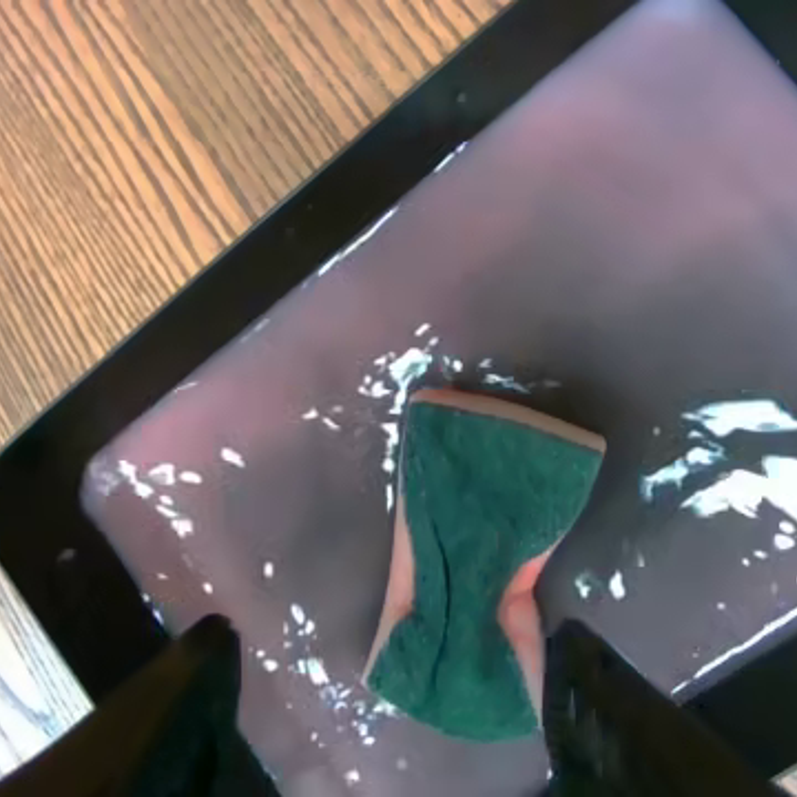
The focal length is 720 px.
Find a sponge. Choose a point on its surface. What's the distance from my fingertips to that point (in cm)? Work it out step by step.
Where the fingertips would meet: pixel (385, 654), depth: about 9.5 cm
Sponge: pixel (501, 466), depth: about 19.1 cm
Forward = object depth - fingertip depth = 19.1 - 9.5 = 9.6 cm
Right of the fingertips: about 3.0 cm
Down from the fingertips: about -1.6 cm
Distance = sqrt(forward^2 + right^2 + down^2) = sqrt(9.6^2 + 3.0^2 + (-1.6)^2) = 10.2 cm
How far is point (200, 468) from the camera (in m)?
0.240
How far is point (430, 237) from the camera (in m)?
0.223
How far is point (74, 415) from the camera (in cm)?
21.7
